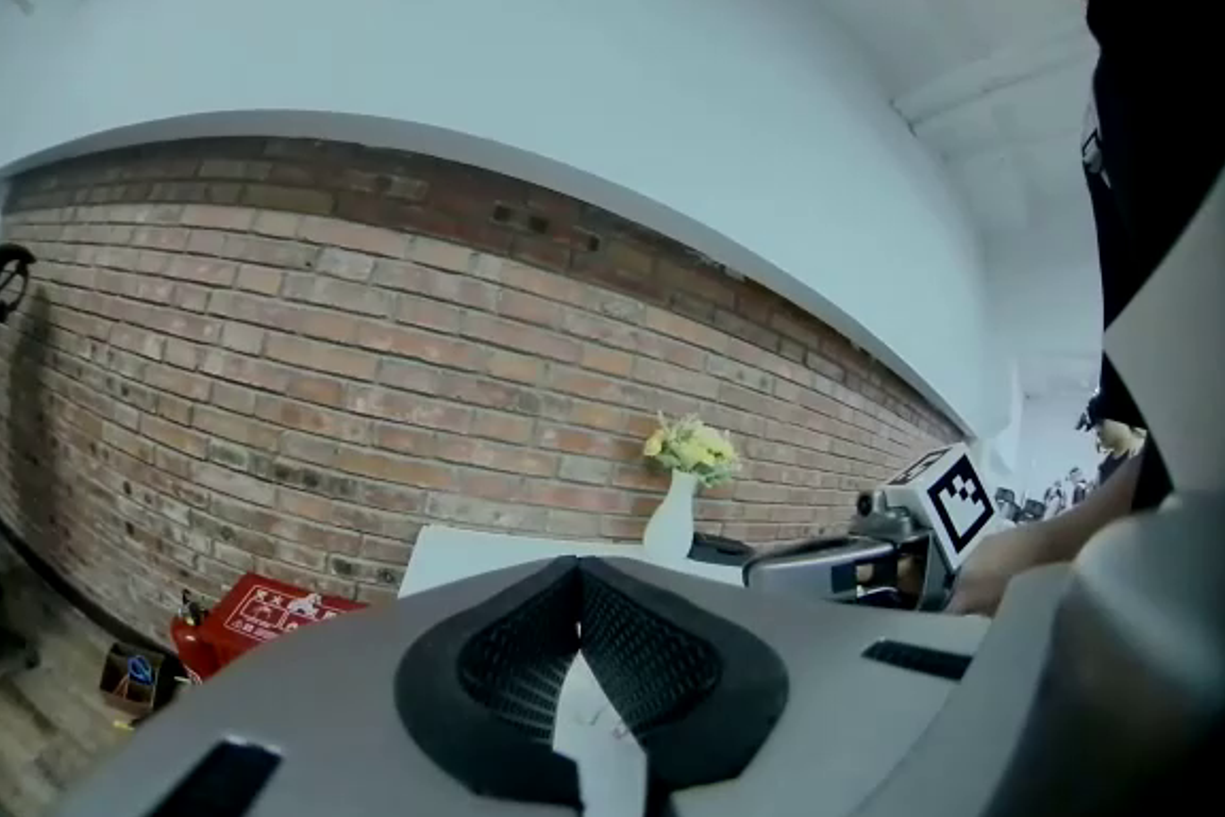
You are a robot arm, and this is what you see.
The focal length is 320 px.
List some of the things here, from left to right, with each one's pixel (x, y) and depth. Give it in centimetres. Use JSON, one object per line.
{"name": "white flower vase", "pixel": [670, 530], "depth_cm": 62.8}
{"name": "yellow flower bouquet", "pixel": [690, 445], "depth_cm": 62.7}

